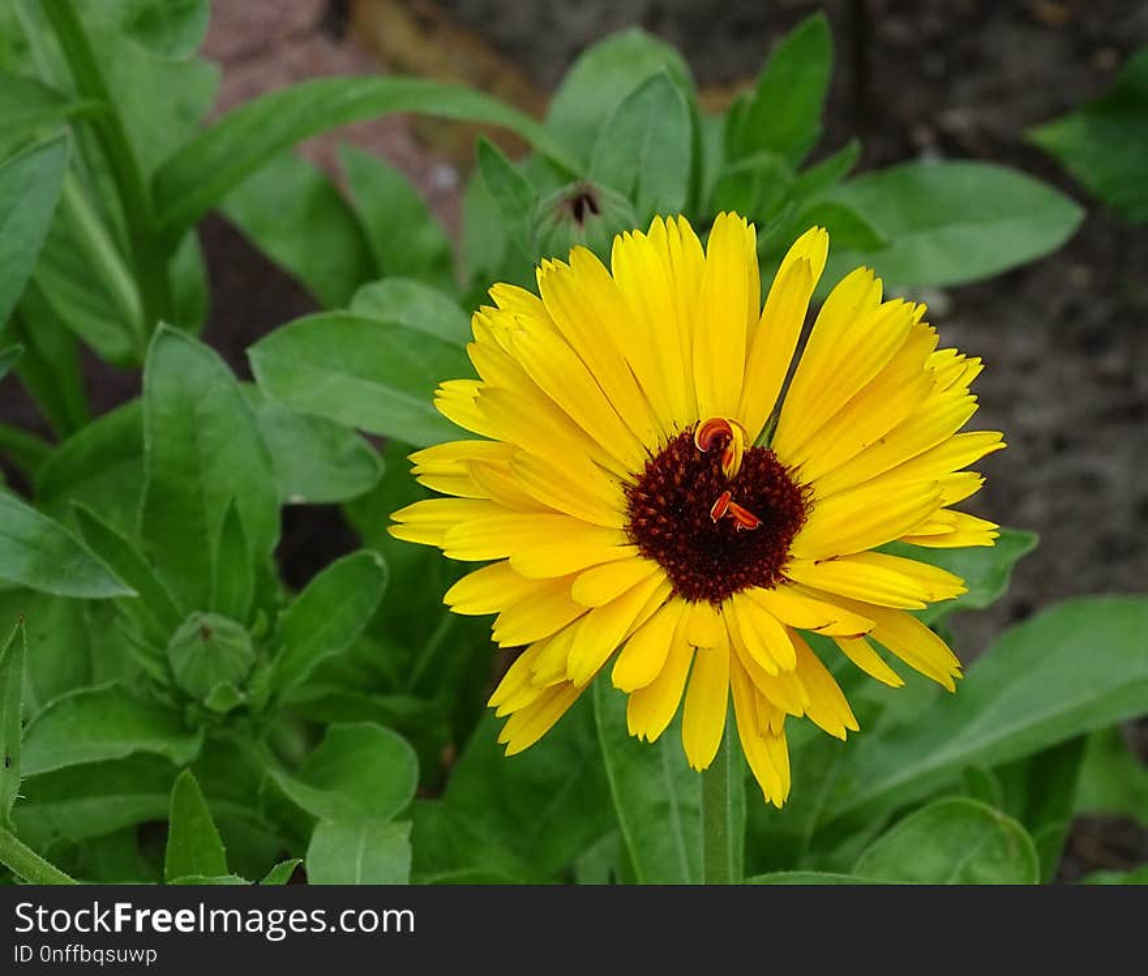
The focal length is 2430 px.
I need the width of the flower stem at [723, 817]. (Unit: centimeters)
0.4 centimetres
Is the dark brown disc florets at [709, 519]'s width under 4 centimetres?
A) No
B) Yes
B
How much is the width of the yellow flower at [703, 486]?
A) 5.9 centimetres
B) 2.9 centimetres
C) 12.1 centimetres
A
Which is further into the scene, the pointed green leaf at [311, 119] or the yellow petal at [782, 329]?
A) the pointed green leaf
B) the yellow petal
A
What's the camera's distance to the yellow flower at [703, 486]?
A) 12.2 centimetres
B) 25.8 centimetres
C) 54.9 centimetres
B
What's your best estimate of how long the yellow petal at [782, 329] is?
A) 0.5 centimetres
B) 1.1 centimetres
C) 2.3 centimetres
C
